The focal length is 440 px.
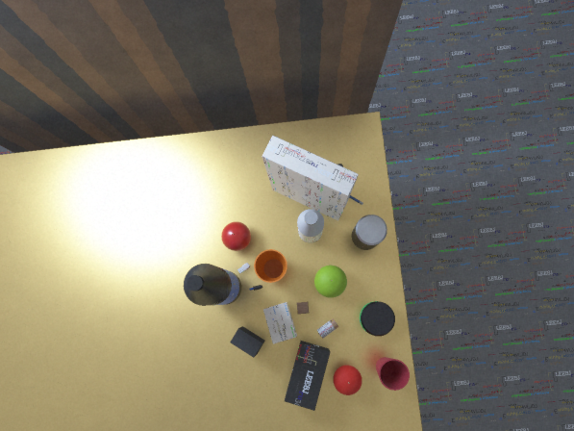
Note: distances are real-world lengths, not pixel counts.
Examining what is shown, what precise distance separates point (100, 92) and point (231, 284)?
62.4 centimetres

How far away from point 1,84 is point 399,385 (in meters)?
1.180

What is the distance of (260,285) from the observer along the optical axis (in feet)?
3.678

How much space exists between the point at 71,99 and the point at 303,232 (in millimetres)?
721

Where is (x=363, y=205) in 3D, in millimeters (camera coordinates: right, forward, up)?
(203, 1157, 26)

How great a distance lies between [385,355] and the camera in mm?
1081

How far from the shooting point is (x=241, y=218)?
1165mm

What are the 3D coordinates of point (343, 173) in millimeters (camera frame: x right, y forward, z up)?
(114, 886, 84)

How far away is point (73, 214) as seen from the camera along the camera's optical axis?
1.190 metres

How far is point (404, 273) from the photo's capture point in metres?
1.876

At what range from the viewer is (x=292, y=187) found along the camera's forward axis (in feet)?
3.381

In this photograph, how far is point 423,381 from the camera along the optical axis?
1.787 metres

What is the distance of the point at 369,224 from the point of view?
3.397 feet

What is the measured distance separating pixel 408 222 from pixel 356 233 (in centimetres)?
95.3

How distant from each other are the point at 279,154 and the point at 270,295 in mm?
400

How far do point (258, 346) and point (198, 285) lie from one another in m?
0.289

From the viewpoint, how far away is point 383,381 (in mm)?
989

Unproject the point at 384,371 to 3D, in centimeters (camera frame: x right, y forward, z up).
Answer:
(24.2, 107.0, -38.8)
